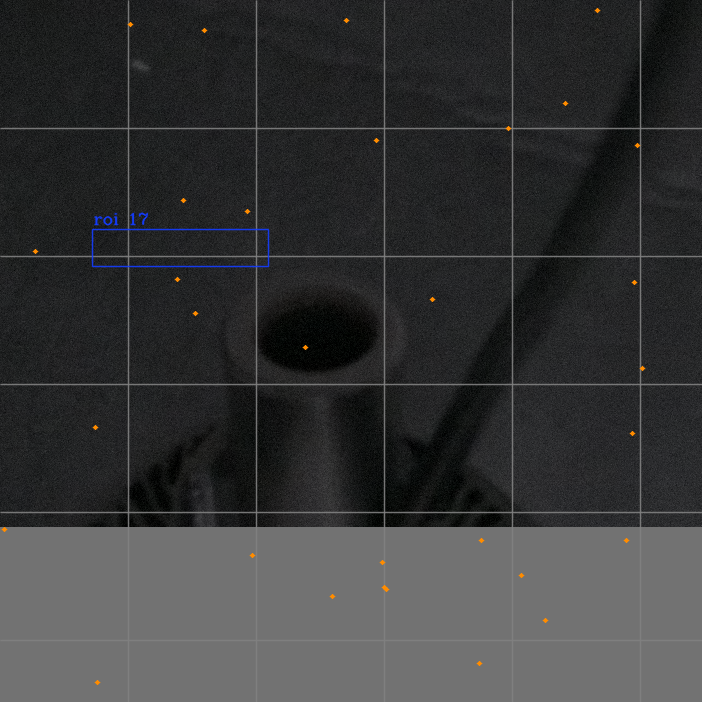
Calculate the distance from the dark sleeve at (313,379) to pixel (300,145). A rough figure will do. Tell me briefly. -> About 194 mm, straight-line.
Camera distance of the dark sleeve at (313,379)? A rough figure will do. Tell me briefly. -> The depth is 104 mm.
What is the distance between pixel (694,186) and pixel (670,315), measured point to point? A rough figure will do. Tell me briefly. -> About 39 mm apart.
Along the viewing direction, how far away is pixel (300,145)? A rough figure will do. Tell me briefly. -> 292 mm.
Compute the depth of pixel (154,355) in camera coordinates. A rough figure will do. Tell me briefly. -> I'd say 285 mm.
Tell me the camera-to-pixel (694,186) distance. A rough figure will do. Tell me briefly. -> 302 mm, roughly.
